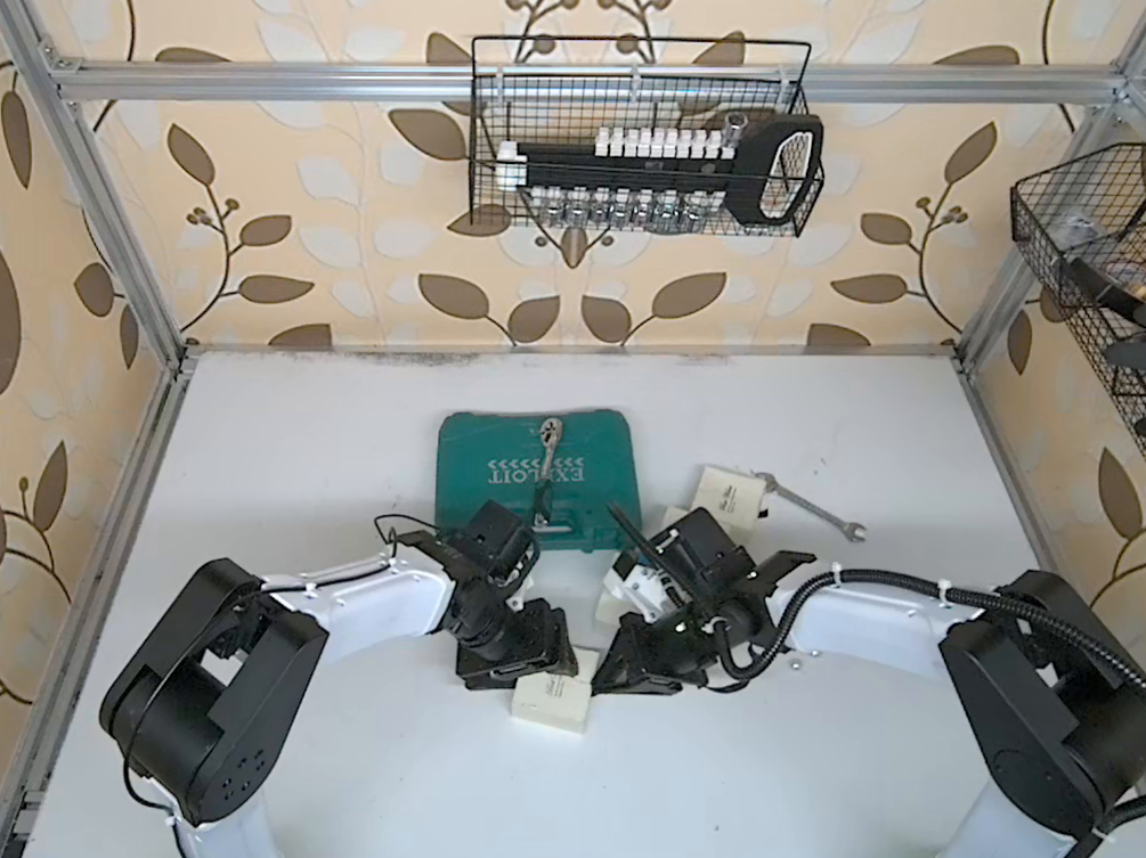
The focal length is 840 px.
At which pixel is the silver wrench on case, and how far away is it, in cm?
(550, 432), 104.8 cm
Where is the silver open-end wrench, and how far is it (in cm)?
(854, 530), 103.2 cm
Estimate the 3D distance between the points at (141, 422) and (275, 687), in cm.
85.9
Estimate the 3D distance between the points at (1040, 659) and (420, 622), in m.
0.421
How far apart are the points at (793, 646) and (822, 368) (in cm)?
65.2
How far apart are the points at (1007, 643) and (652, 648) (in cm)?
34.0
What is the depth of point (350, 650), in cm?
58.7
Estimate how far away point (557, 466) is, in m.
1.033
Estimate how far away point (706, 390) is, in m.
1.223
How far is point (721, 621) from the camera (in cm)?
69.5
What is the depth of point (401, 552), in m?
0.676
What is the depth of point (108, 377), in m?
1.070
